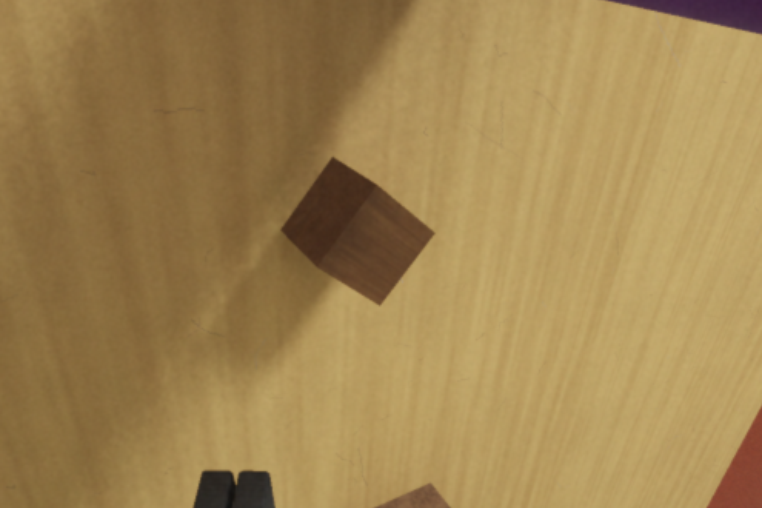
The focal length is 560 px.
Prompt: How far should the hand move laterally to line up with the block located at 356,231?
Response: Right: 22 millimeters.

Prompt: Am I closer to pixel 453,474 or to pixel 417,417?
Response: Pixel 417,417.

Prompt: Would you say pixel 344,313 is less than 40 millimeters from the gripper's fingertips? Yes or no?
Response: No.

Prompt: What is the projected distance from the fingertips to the block located at 356,231 along the approach direction?
Response: 45 millimeters.

